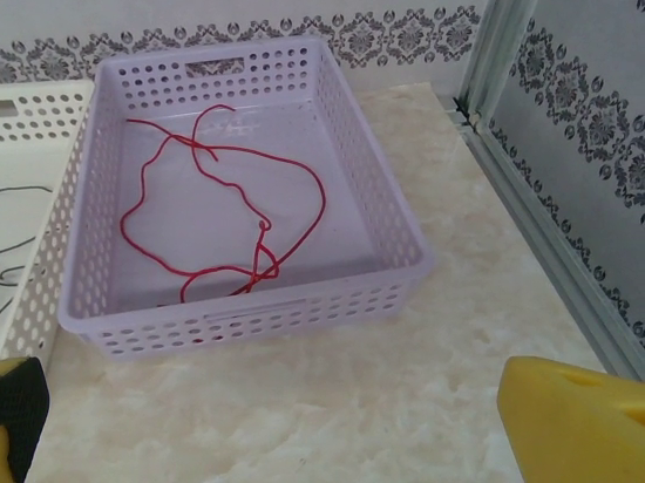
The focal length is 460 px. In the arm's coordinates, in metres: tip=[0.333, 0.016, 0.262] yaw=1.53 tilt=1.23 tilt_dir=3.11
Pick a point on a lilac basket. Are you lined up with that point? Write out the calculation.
Lilac basket: pixel (365, 190)
Where the gripper would land, going straight down: below the image
Offset right in the image ≈ 0.079 m
Offset up in the image ≈ 0.268 m
Image right, in the arm's axes = (cos(yaw), sin(yaw)) = (cos(1.53), sin(1.53)) = (0.041, 0.999)
Image up, in the arm's axes = (-sin(yaw), cos(yaw)) = (-0.999, 0.041)
Move = offset right × image right + offset up × image up = 0.079 × (0.041, 0.999) + 0.268 × (-0.999, 0.041) = (-0.264, 0.090) m
Goal = tip + move = (0.333, 0.016) + (-0.264, 0.090) = (0.069, 0.106) m
Length of the move = √((-0.264)² + 0.090²) = 0.279 m
Lined up (within 0.02 m)? 0.279 ≥ 0.02, so no
